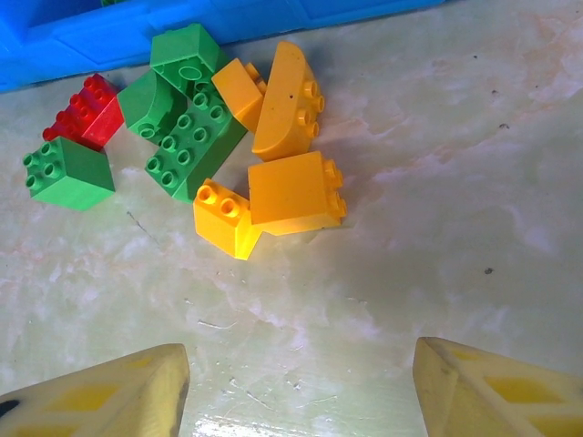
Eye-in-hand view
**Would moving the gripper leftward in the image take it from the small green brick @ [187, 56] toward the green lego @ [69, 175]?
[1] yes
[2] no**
[1]

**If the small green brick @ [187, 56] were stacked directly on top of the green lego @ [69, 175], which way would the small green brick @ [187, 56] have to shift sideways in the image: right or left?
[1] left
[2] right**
[1]

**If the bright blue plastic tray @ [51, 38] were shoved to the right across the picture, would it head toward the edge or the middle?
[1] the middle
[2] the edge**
[1]

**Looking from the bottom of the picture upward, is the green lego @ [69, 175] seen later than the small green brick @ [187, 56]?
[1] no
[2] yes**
[1]

